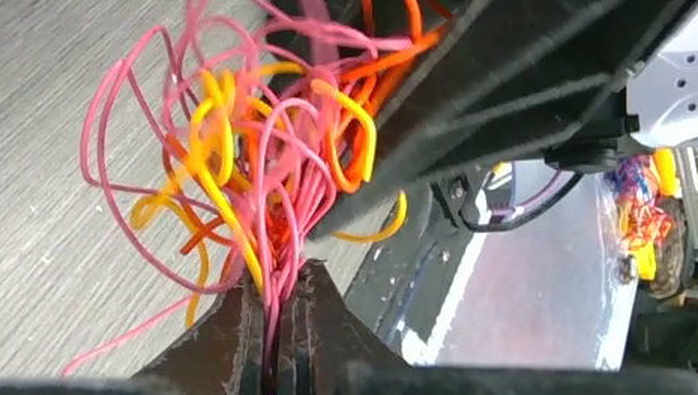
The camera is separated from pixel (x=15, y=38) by 0.260 meters.
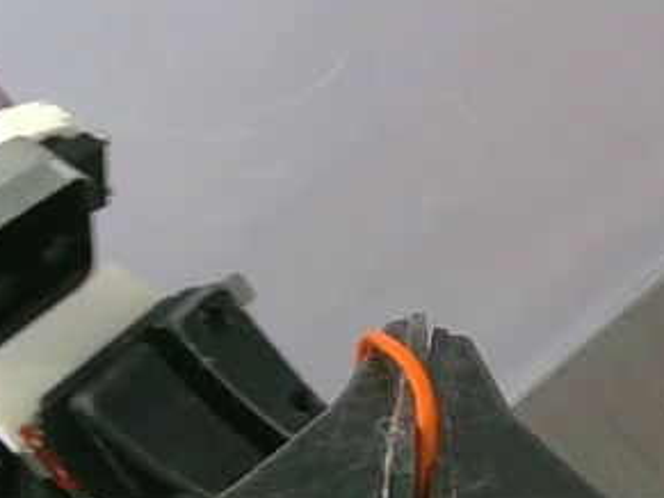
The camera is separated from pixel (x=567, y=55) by 0.793 meters.
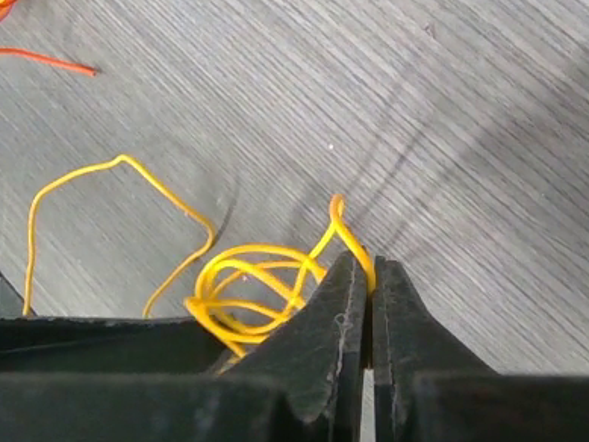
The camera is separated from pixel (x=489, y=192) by 0.170 meters.
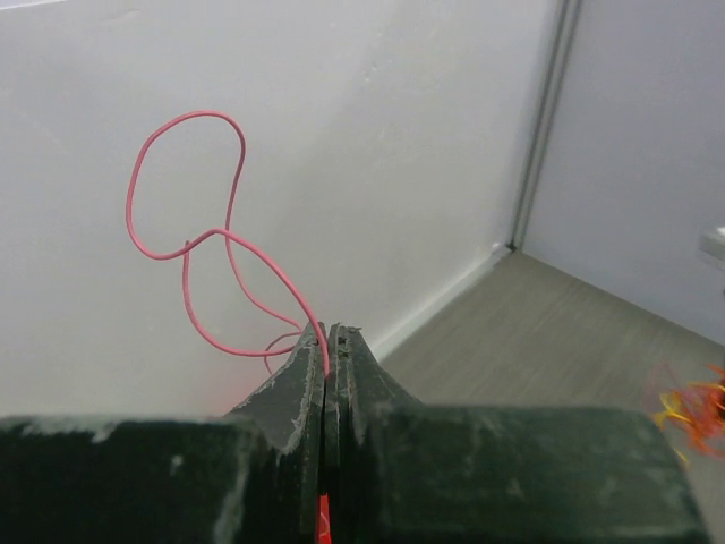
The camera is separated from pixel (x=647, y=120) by 0.820 meters.
